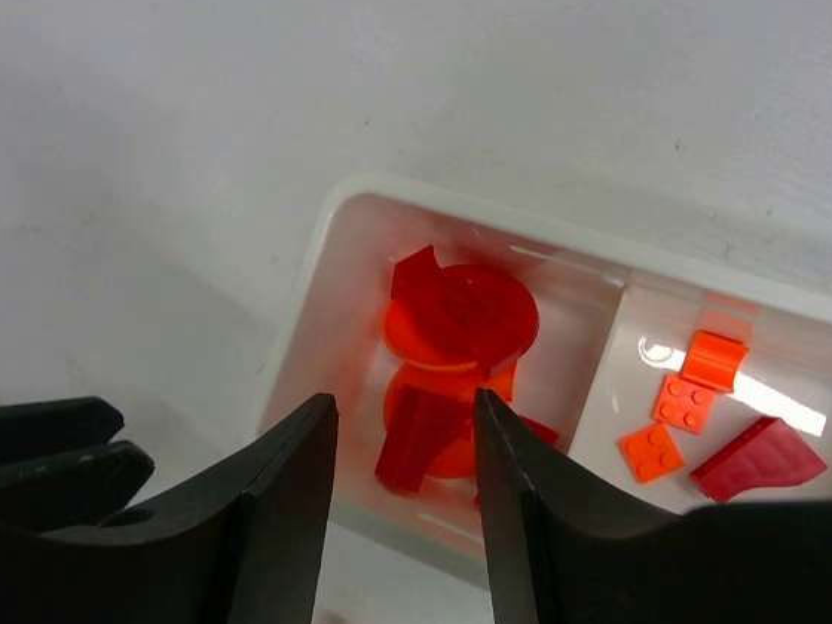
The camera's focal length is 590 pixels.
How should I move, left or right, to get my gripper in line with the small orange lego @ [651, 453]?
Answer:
right
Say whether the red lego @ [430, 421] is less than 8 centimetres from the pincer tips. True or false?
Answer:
true
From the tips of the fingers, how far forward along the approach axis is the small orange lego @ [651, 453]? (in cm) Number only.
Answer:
1.2
